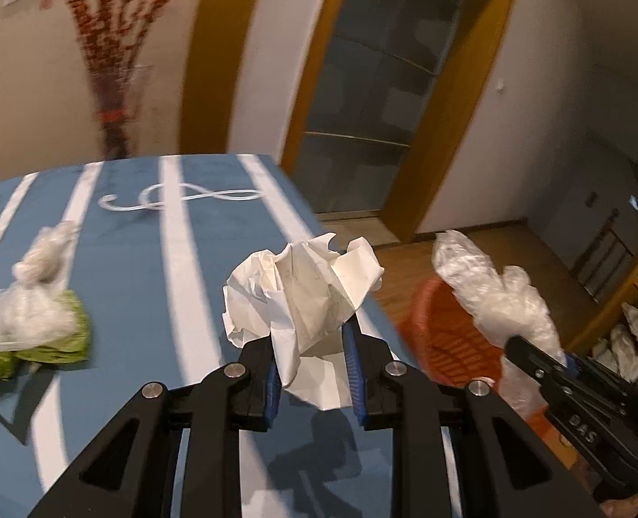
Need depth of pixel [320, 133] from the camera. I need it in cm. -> 124.2 cm.
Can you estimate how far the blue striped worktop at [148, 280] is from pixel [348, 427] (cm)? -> 19.4 cm.
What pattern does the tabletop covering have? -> White stripes on blue
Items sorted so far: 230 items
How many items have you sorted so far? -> 230 items
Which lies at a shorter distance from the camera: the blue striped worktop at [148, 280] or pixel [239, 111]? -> The blue striped worktop at [148, 280].
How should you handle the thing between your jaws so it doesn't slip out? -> Keep a steady, light grip on the crumpled paper, since it can squash and shift as it's squeezed.
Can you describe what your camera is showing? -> A black gripper holds a crumpled piece of white paper over a blue and white striped table, with plastic bags, a white cord, an orange basket and a doorway around it.
